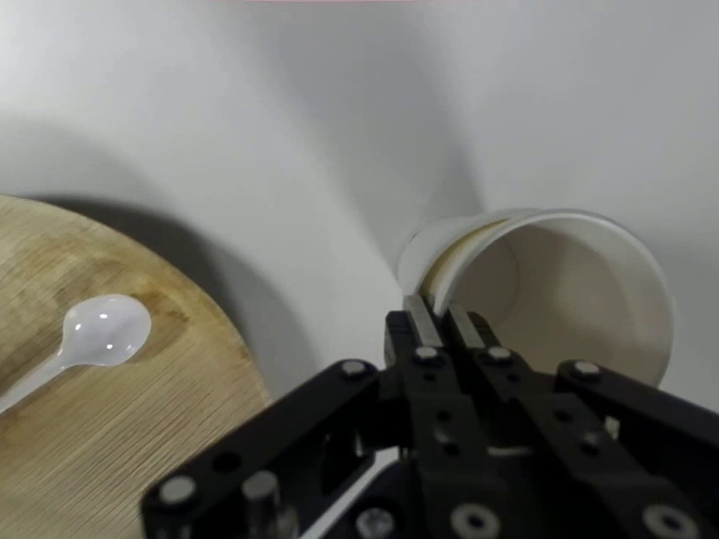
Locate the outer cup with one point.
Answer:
(416, 256)

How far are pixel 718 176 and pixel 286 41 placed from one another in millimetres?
223

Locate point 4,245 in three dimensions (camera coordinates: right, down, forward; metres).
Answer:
(-0.176, -0.012, 0.246)

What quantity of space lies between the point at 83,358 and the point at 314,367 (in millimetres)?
121

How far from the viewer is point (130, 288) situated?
0.839 ft

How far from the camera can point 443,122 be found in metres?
0.250

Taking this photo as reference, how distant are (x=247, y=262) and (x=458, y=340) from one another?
0.151 metres

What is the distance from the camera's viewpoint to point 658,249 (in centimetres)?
27.6

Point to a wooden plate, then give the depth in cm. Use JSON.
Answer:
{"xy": [174, 449], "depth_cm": 29.0}

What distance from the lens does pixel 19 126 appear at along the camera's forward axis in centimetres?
23.7

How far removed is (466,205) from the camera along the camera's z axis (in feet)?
0.860

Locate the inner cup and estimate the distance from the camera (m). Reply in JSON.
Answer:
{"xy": [579, 292], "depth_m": 0.212}

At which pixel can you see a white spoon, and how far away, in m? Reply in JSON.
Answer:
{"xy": [105, 329], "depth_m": 0.248}

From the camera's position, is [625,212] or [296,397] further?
[625,212]

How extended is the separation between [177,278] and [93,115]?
90mm

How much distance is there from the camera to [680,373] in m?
0.297

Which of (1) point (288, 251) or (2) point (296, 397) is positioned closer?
(2) point (296, 397)

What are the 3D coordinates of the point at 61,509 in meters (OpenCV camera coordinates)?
(-0.176, 0.142, 0.294)

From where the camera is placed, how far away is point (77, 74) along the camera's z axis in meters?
0.232

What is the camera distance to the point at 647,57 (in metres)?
0.248

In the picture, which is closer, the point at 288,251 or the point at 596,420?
the point at 596,420
